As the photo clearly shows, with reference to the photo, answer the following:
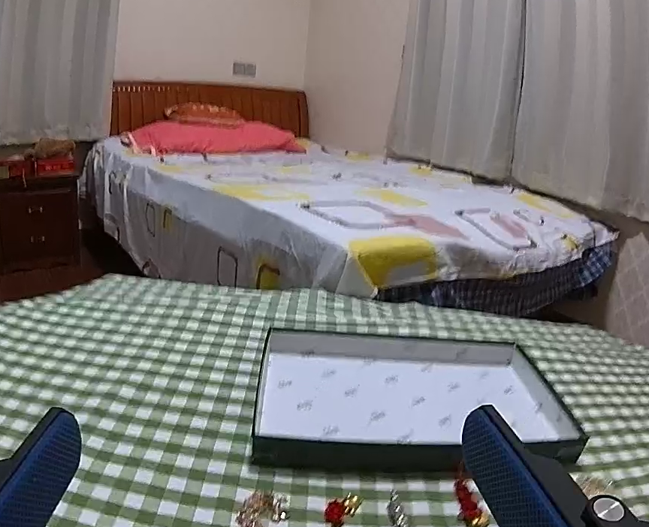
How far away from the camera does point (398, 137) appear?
2.459 meters

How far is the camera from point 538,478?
0.080 meters

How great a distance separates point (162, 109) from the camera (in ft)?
8.217

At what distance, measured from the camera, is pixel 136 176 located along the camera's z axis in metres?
1.685

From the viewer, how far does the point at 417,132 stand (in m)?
2.350

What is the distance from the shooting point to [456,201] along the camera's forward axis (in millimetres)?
1513

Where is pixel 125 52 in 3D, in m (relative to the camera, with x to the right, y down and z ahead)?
(-1.122, -1.248, 2.314)

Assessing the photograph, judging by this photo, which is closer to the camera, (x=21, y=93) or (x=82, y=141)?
(x=21, y=93)

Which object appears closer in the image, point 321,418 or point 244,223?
point 321,418

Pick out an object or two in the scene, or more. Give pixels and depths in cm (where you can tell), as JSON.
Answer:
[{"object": "bed", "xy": [333, 218]}, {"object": "nightstand", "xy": [35, 223], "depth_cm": 193.0}, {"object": "red-gold charm", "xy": [339, 509], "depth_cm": 32.0}, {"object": "green checked tablecloth", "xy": [122, 399], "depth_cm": 43.0}]

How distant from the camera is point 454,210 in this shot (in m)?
1.356

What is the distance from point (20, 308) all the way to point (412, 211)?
0.950 m

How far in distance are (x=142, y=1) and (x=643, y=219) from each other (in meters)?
2.788

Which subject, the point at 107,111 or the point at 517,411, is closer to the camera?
the point at 517,411

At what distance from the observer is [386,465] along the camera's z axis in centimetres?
37.5

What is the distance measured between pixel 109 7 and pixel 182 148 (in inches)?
37.94

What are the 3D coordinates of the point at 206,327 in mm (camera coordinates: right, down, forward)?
(-160, 87, 611)

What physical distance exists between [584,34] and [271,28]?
2.064 meters
